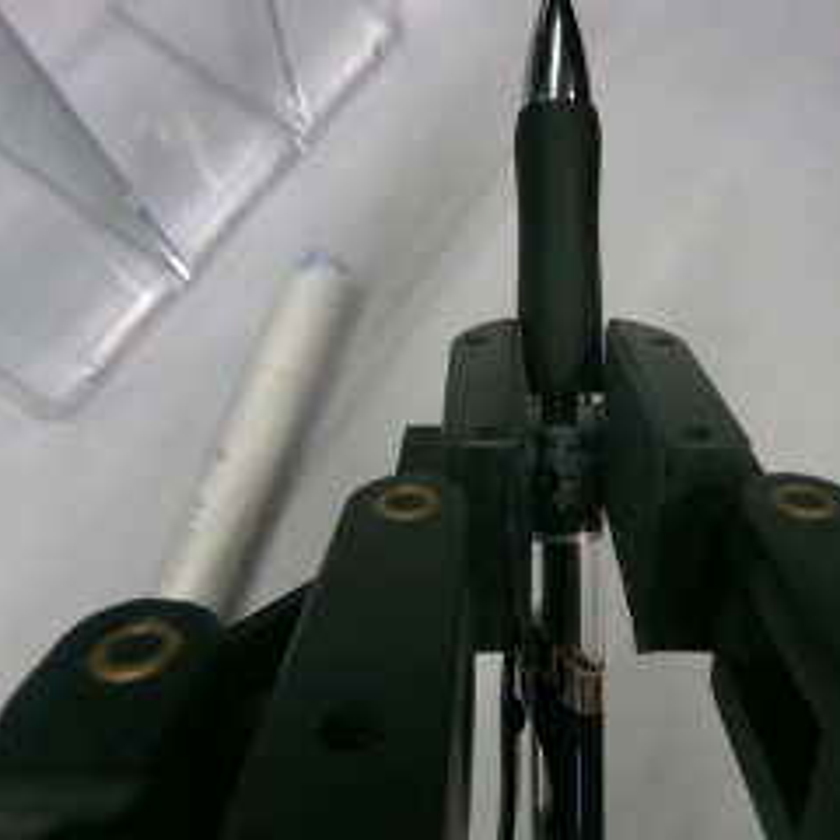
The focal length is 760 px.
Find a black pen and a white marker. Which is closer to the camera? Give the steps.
Black pen: at (558, 309), depth ≈ 9.2 cm
White marker: at (229, 498), depth ≈ 15.3 cm
Compare the depths: 9.2 < 15.3
Closer to the camera: black pen
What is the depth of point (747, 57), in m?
0.197
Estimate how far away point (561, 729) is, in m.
0.095
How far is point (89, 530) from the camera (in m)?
0.158
